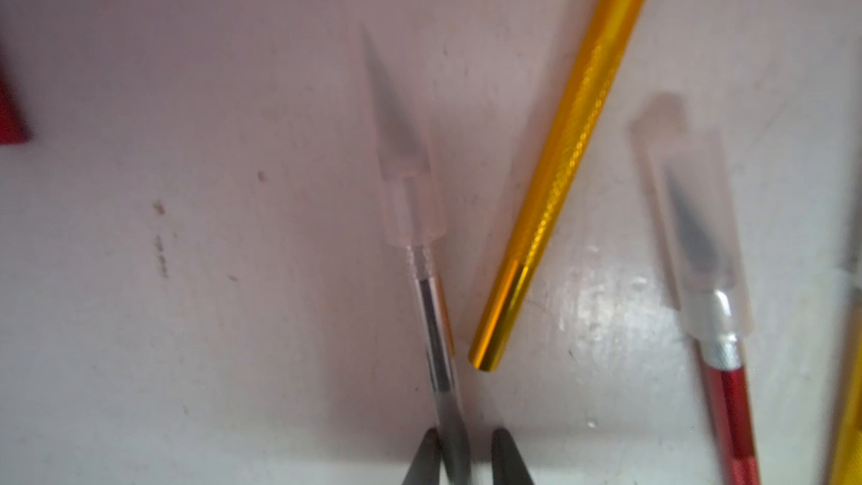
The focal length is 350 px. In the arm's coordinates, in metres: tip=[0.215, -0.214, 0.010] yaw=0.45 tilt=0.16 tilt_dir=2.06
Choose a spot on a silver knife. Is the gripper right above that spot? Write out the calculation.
Silver knife: at (438, 336)
Going straight down, the gripper lands at: (464, 450)
Error right in the image ≈ -0.005 m
Error up in the image ≈ 0.035 m
Image right, in the arm's axes = (cos(yaw), sin(yaw)) = (cos(0.45), sin(0.45)) = (0.900, 0.435)
Image up, in the arm's axes = (-sin(yaw), cos(yaw)) = (-0.435, 0.900)
Move = error right × image right + error up × image up = -0.005 × (0.900, 0.435) + 0.035 × (-0.435, 0.900) = (-0.020, 0.029) m
New position = tip + move = (0.215, -0.214) + (-0.020, 0.029) = (0.195, -0.185) m
Distance to move = √((-0.020)² + 0.029²) = 0.035 m
Lined up (within 0.02 m)? 0.035 ≥ 0.02, so no
